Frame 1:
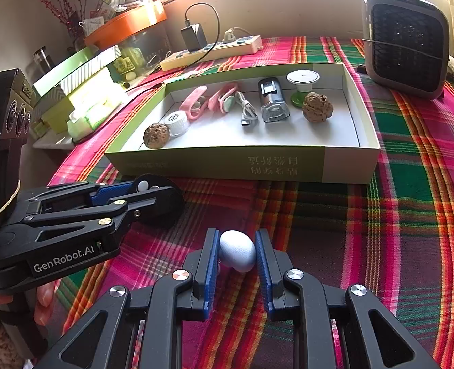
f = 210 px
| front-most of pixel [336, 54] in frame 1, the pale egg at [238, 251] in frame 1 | The pale egg at [238, 251] in frame 1. |
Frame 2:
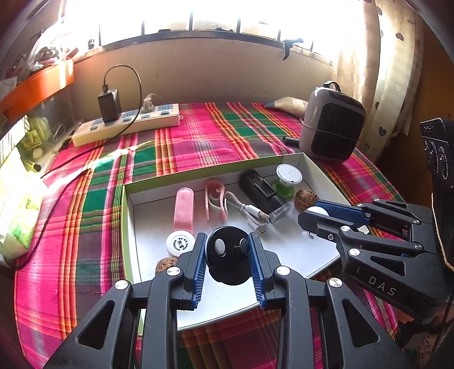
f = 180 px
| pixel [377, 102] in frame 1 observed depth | 0.18 metres. |
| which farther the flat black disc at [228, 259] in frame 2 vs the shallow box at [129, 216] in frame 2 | The shallow box. |
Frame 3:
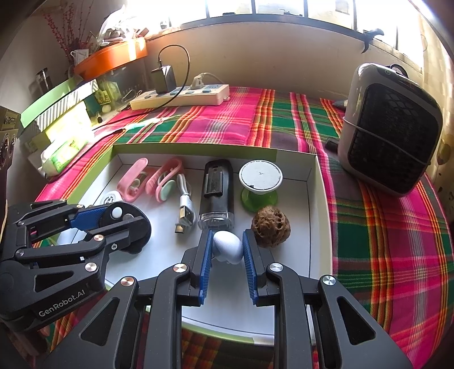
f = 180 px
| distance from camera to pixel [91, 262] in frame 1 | 0.08 metres. |
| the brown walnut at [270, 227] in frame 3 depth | 0.11 metres. |
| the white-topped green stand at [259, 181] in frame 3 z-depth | 0.13 metres. |
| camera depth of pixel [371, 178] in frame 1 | 0.13 metres. |
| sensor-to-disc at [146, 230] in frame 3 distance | 0.13 metres. |
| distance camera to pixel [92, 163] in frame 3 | 0.23 metres. |
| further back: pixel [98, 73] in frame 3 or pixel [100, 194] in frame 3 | Pixel [98, 73] in frame 3. |
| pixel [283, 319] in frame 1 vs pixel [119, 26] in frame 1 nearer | Pixel [283, 319] in frame 1. |
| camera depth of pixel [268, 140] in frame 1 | 0.18 metres. |
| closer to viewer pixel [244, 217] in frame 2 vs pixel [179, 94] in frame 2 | Pixel [244, 217] in frame 2. |
